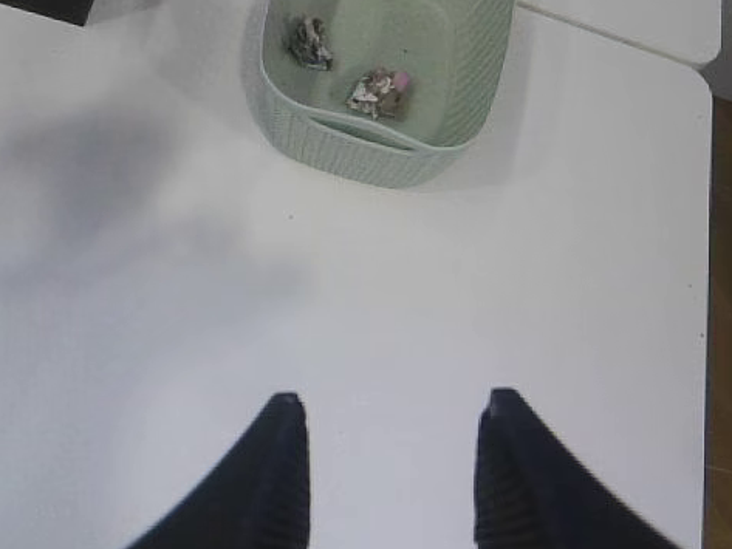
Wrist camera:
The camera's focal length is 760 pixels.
Who's farther from the camera here, the spot at column 287, row 340 or the spot at column 622, row 542? The spot at column 287, row 340.
Can you tell how far the spot at column 132, row 81 is from the camera? [mm] 526 millimeters.
Does the camera see the spot at column 160, row 39 from a shorter distance than the spot at column 550, row 469? True or false? False.
Which is at a greater distance from the camera, the spot at column 31, row 409 or the spot at column 670, row 421? The spot at column 670, row 421.
